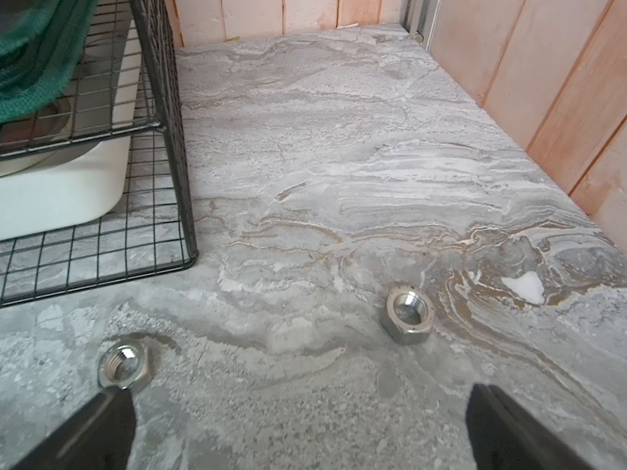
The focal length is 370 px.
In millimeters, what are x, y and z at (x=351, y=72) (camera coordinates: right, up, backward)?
(37, 152, -355)

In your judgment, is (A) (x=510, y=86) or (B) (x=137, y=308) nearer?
(B) (x=137, y=308)

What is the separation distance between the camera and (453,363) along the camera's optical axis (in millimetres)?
189

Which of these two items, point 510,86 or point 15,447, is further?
point 510,86

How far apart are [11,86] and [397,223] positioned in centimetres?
20.8

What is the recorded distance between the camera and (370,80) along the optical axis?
1.145 ft

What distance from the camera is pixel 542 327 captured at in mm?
202

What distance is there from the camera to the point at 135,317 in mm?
196

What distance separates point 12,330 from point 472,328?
0.237m

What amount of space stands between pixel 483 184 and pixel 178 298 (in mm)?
218

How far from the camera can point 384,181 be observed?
265 mm

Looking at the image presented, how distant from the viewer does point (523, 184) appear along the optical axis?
27.1 cm

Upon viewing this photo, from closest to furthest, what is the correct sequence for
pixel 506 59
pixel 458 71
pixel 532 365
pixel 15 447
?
1. pixel 15 447
2. pixel 532 365
3. pixel 506 59
4. pixel 458 71

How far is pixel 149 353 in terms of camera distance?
0.186m

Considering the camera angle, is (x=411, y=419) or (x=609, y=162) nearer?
(x=411, y=419)

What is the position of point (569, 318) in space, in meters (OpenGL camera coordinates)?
(0.136, -0.041, -0.206)

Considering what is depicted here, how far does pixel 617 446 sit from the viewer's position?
0.171 m

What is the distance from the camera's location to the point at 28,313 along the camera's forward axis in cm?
19.6

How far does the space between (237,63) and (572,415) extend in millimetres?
359

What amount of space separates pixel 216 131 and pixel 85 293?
5.88 inches

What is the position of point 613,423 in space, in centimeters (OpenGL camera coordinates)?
(13.3, -7.7, -17.6)

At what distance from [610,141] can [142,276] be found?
335mm

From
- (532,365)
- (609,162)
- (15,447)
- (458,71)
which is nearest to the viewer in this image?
(15,447)
